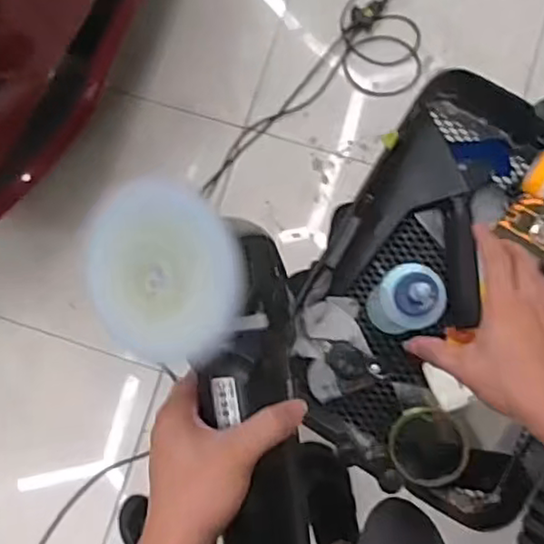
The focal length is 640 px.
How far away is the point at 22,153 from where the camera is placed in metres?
1.26

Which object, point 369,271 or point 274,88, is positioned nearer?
point 369,271

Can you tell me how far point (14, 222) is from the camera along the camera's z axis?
1520 mm

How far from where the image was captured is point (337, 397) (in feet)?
2.41

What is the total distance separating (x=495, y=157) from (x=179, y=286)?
1.768ft

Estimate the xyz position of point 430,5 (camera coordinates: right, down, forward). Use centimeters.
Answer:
(39.1, -65.5, 156.4)

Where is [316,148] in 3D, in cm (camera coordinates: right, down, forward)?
(10.5, -29.2, 150.1)

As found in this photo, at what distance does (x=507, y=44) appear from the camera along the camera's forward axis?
1.52 m

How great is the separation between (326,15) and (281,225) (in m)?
0.59

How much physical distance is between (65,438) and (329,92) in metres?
1.04

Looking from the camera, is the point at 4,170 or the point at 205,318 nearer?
the point at 205,318

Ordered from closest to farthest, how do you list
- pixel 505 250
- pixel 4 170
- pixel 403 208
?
pixel 505 250 → pixel 403 208 → pixel 4 170

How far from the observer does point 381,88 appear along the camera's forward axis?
1.51 metres

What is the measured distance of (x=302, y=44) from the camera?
1515 mm

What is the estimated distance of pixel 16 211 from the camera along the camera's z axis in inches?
59.57

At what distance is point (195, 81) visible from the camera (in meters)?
1.56

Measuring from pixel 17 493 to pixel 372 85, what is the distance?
1.28 meters

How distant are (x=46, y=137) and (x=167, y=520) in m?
1.05

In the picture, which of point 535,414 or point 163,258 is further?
point 535,414

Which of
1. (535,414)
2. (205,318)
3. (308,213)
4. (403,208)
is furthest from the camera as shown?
(308,213)

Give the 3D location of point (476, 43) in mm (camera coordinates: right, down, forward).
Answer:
(497, -557, 1548)

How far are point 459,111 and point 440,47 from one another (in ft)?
2.92

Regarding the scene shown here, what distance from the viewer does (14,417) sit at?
1520 millimetres
